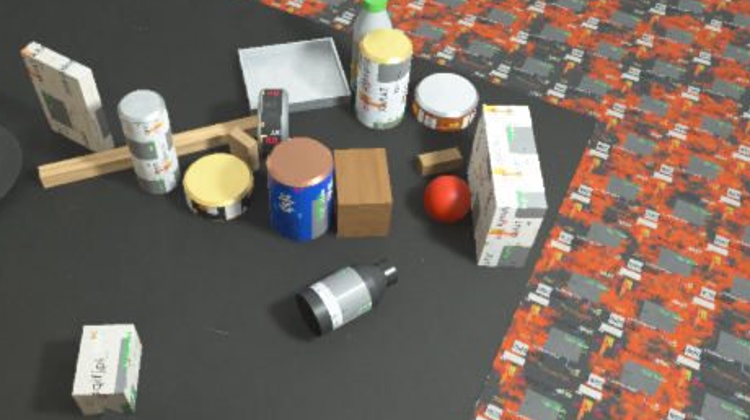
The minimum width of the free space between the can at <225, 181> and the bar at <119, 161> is 4.0 cm.
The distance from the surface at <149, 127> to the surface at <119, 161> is 13.0 cm.
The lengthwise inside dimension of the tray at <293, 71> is 13.1 cm.
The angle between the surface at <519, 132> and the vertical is 90°.
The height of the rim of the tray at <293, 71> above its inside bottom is 1.4 cm.
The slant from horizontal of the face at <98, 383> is 0°.
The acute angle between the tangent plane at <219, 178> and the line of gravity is 90°.
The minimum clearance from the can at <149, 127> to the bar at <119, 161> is 0.7 cm.
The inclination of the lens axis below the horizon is 52°.
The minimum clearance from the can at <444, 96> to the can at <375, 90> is 1.3 cm.
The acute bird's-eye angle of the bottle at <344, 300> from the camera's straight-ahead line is 50°.
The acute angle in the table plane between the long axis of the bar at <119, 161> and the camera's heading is 64°.
